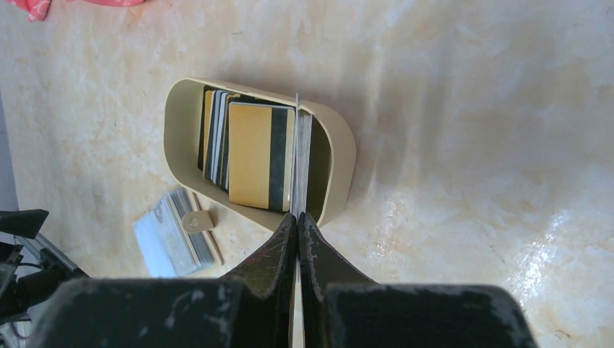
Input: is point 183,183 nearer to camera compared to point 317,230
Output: Nope.
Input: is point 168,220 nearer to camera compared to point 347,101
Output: Nope.
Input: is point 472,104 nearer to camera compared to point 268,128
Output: Yep.
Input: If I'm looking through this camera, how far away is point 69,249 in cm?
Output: Approx. 62.4 cm.
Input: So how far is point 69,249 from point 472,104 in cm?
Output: Approx. 74.9 cm.
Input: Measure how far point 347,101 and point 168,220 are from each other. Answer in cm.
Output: Approx. 25.8 cm.
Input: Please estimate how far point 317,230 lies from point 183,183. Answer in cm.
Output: Approx. 21.9 cm.
